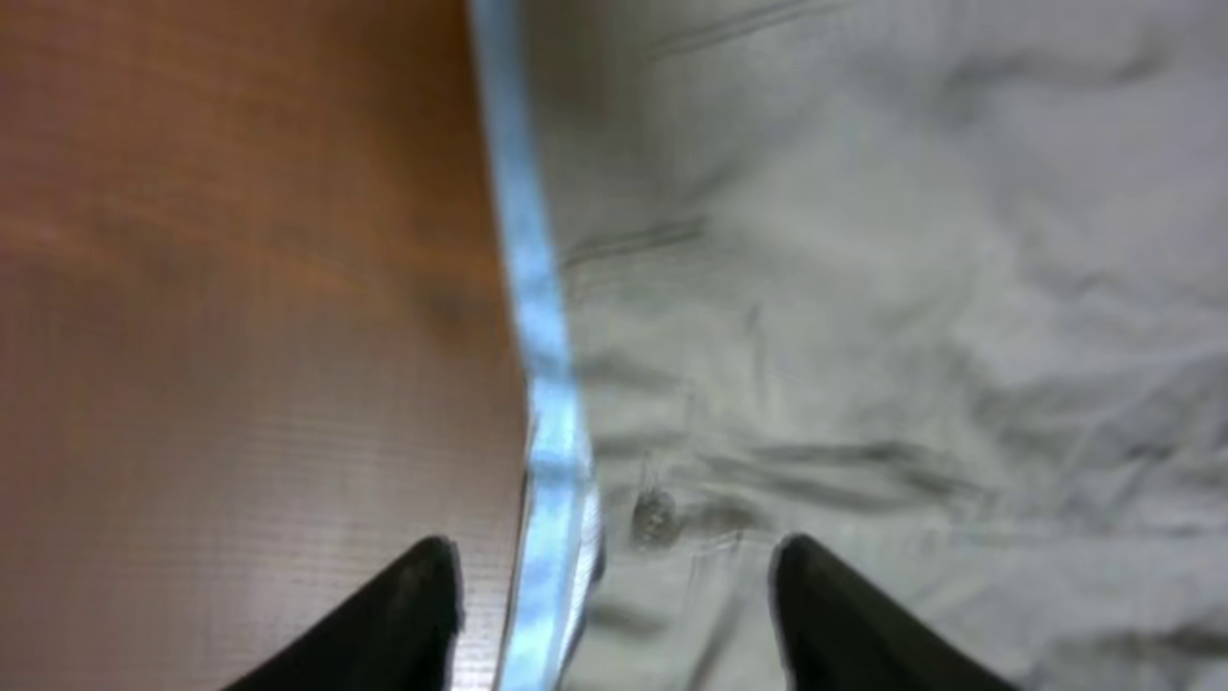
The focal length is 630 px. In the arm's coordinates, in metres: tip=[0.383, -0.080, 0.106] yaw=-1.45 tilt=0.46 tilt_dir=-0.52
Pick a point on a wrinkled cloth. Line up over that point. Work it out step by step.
Wrinkled cloth: pixel (889, 190)
Going straight down, the gripper lands at: (516, 418)
Gap right in the image ≈ 0.140 m
Gap up in the image ≈ 0.080 m
Image right, in the arm's axes = (cos(yaw), sin(yaw)) = (cos(-1.45), sin(-1.45)) = (0.121, -0.993)
Image up, in the arm's axes = (-sin(yaw), cos(yaw)) = (0.993, 0.121)
Move = gap right × image right + gap up × image up = 0.140 × (0.121, -0.993) + 0.080 × (0.993, 0.121) = (0.096, -0.129) m
Goal = tip + move = (0.383, -0.080) + (0.096, -0.129) = (0.479, -0.209) m
Length of the move = √(0.096² + (-0.129)²) = 0.161 m
Lined up to begin with (within 0.02 m)? 0.161 ≥ 0.02, so no
